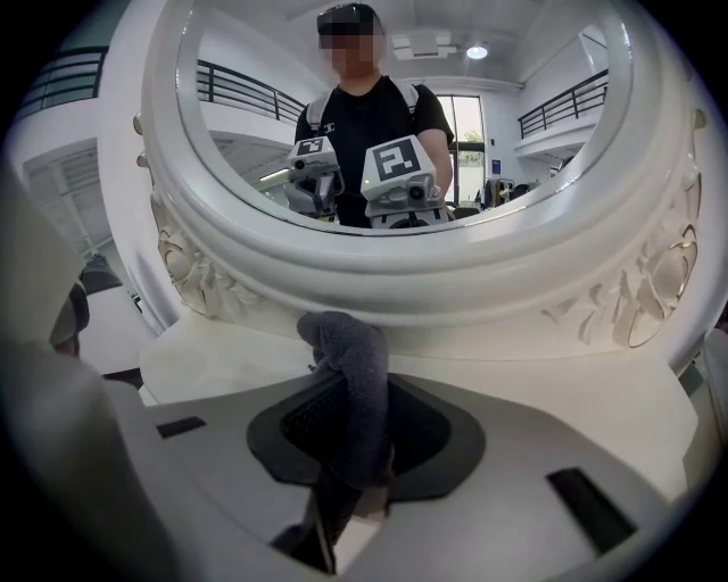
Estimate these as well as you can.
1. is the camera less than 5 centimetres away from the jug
Not in the image
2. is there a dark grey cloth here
Yes
